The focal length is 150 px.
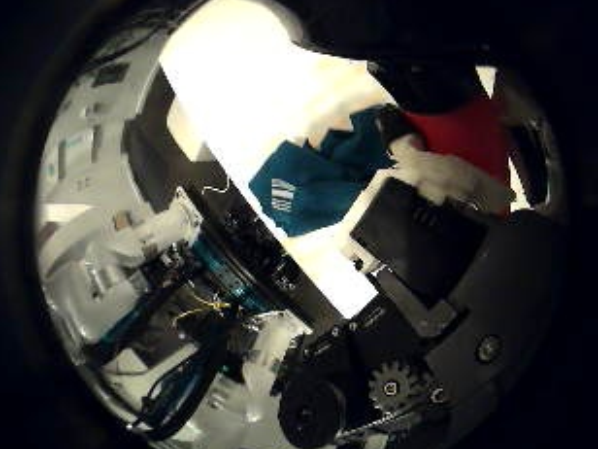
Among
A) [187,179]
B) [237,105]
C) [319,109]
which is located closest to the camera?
[319,109]

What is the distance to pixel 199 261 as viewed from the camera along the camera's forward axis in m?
0.44

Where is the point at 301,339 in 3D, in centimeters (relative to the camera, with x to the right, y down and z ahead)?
(2.8, 126.5, 136.1)

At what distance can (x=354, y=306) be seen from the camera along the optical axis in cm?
38.2

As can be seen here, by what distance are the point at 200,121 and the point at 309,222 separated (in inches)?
16.61

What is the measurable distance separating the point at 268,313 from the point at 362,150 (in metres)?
0.49

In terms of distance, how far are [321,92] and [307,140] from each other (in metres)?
0.11

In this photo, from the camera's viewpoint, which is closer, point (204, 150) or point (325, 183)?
point (325, 183)

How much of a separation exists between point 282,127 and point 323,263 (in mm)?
326

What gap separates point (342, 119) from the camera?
0.23 metres

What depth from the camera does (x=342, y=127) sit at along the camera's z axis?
0.776ft

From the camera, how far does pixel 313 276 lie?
38.4 centimetres

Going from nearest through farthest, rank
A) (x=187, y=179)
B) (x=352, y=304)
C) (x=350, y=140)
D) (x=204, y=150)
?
1. (x=350, y=140)
2. (x=352, y=304)
3. (x=204, y=150)
4. (x=187, y=179)

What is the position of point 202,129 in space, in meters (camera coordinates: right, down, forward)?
(-0.273, -0.268, 0.320)

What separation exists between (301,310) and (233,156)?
481mm

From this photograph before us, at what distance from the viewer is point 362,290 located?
353 millimetres

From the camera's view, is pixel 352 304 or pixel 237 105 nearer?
pixel 237 105

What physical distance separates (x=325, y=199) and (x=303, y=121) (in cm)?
17.6

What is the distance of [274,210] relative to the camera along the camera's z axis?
0.32 m

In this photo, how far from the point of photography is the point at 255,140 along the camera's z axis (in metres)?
0.29

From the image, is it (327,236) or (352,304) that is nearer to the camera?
(327,236)

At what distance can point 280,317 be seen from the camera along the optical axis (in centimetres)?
41.0

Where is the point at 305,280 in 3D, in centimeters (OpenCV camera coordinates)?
(6.0, 50.6, 126.6)
